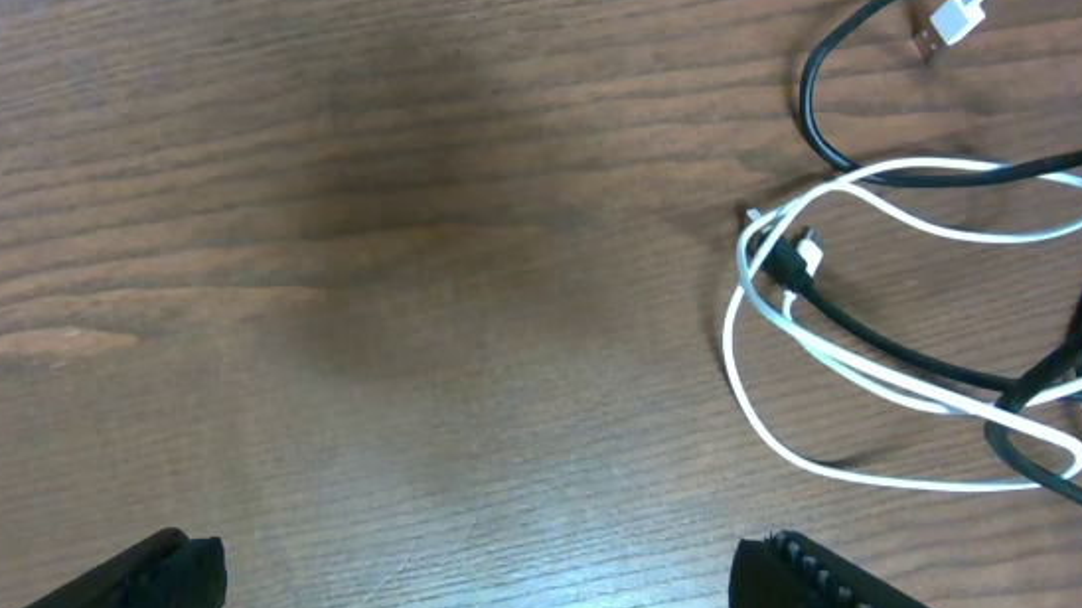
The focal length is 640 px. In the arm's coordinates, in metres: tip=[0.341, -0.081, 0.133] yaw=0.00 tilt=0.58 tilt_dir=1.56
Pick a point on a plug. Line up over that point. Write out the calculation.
Plug: pixel (960, 14)
Where the gripper would land: (474, 479)
Offset right in the picture ≈ 0.182 m
Offset up in the picture ≈ 0.174 m
Picture right, in the arm's axes = (cos(yaw), sin(yaw)) = (cos(0.00), sin(0.00)) = (1.000, 0.000)
Picture up, in the arm's axes = (-sin(yaw), cos(yaw)) = (0.000, 1.000)
Move = offset right × picture right + offset up × picture up = 0.182 × (1.000, 0.000) + 0.174 × (0.000, 1.000) = (0.182, 0.174) m
Goal = tip + move = (0.341, -0.081) + (0.182, 0.174) = (0.523, 0.093) m
Length of the move = √(0.182² + 0.174²) = 0.252 m
Lined up to begin with (within 0.02 m)? 0.252 ≥ 0.02, so no
